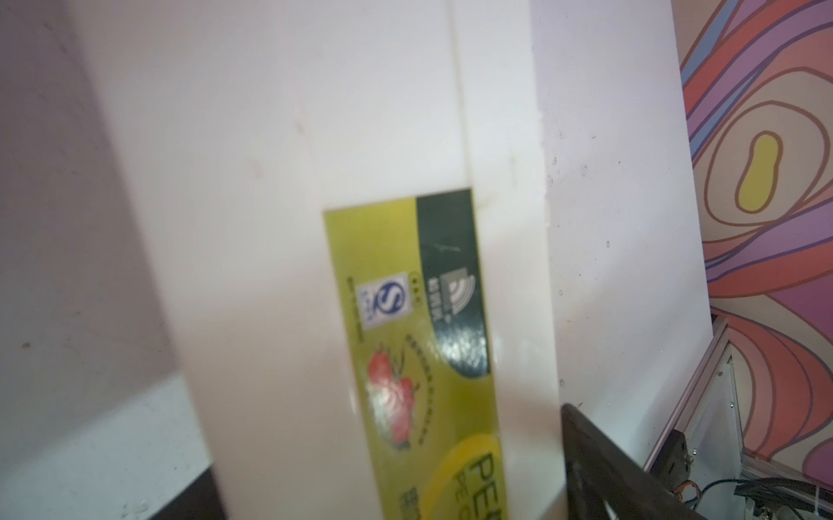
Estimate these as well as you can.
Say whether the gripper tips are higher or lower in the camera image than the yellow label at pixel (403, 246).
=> lower
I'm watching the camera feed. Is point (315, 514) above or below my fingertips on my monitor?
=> below
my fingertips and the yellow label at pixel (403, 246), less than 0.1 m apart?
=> yes
